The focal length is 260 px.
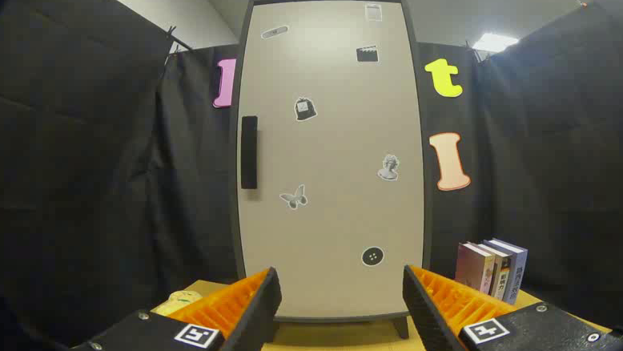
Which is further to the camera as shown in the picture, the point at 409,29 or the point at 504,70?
the point at 504,70

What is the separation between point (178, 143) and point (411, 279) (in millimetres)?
1018

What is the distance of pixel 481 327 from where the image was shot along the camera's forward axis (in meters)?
0.062

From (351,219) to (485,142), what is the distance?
850 millimetres

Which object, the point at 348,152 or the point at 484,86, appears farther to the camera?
the point at 484,86

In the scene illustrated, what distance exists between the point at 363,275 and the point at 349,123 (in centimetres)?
30.9

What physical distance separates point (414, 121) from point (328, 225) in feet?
0.850

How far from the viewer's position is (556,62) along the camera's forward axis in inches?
22.92

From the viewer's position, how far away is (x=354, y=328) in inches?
19.60

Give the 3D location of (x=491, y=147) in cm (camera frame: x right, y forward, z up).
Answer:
(74.7, 90.8, 12.4)

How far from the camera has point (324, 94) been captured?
1.457ft

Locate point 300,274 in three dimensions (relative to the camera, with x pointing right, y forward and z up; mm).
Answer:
(-23, 437, -201)

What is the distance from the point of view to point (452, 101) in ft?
3.062

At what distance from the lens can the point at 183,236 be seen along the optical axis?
0.919 metres

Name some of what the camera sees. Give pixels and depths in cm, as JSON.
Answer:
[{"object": "tall pale cabinet", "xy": [331, 158], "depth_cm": 44.2}, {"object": "dark vertical handle", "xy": [249, 151], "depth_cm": 43.5}]

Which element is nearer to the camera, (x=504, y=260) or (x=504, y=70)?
(x=504, y=260)

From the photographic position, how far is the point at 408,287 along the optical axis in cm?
13.3

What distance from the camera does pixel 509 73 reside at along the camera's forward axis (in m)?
0.815
